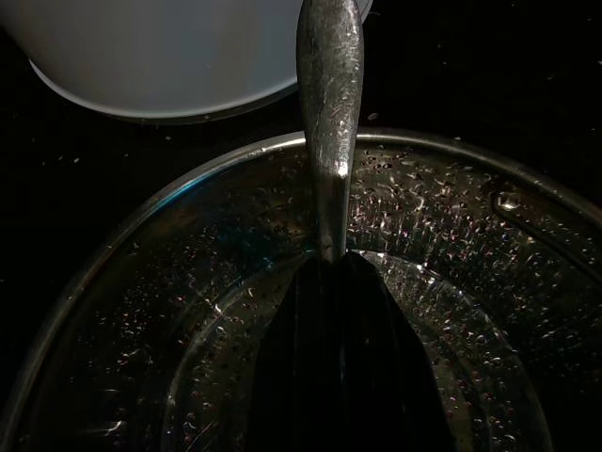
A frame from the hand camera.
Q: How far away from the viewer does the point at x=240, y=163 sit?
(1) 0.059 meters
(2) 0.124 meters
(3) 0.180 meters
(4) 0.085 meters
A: (2)
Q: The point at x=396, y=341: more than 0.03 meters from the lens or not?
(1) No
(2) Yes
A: (2)
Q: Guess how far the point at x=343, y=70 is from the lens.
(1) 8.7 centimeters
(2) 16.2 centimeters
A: (1)
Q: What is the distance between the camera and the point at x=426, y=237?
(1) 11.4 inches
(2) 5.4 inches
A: (2)
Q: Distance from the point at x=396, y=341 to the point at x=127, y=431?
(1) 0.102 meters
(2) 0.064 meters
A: (1)
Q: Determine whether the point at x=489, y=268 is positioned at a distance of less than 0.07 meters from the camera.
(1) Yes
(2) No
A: (2)
